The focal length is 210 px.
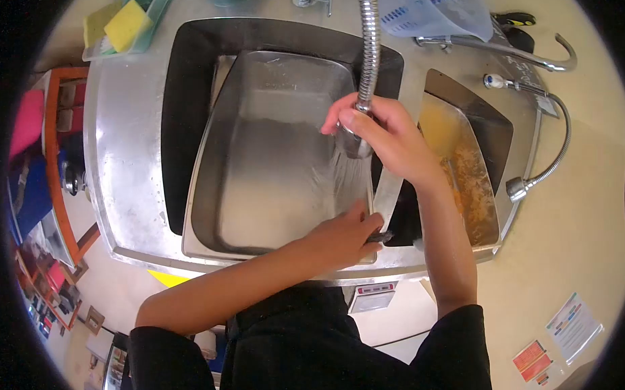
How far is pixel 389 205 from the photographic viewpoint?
455 mm

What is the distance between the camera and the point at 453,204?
21.8 cm

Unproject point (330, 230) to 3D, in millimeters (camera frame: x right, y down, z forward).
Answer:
(27, 53, 308)

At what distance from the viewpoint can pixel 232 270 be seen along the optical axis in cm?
24.9

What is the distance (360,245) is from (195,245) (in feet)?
0.84

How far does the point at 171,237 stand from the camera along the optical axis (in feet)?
1.29

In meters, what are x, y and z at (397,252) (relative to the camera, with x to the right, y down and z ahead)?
(0.235, 0.161, 0.531)

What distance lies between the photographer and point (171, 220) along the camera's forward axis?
1.254 ft

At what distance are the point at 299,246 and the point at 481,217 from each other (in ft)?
2.13

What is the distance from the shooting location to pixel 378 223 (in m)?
0.33

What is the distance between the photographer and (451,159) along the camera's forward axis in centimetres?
68.8

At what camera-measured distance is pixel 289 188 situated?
0.50m

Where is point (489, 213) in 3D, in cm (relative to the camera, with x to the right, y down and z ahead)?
(59.0, 6.1, 50.7)

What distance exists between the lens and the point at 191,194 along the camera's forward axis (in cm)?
30.2
